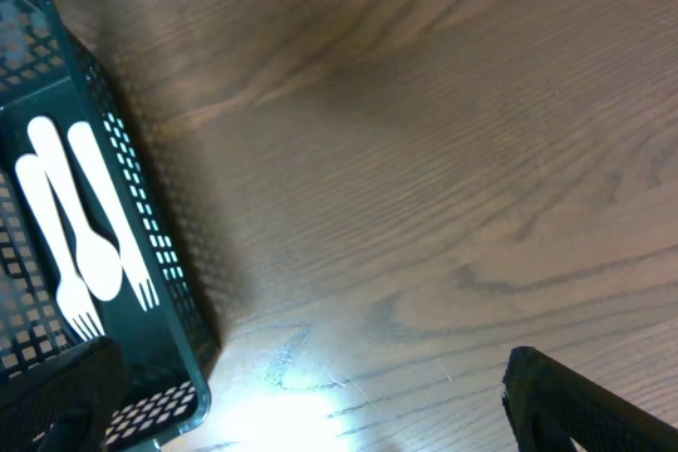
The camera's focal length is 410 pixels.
* **the black basket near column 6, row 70 alignment move from the gripper axis:** left: 23cm, up: 5cm
* **axial distance tip to the black basket:** 25cm
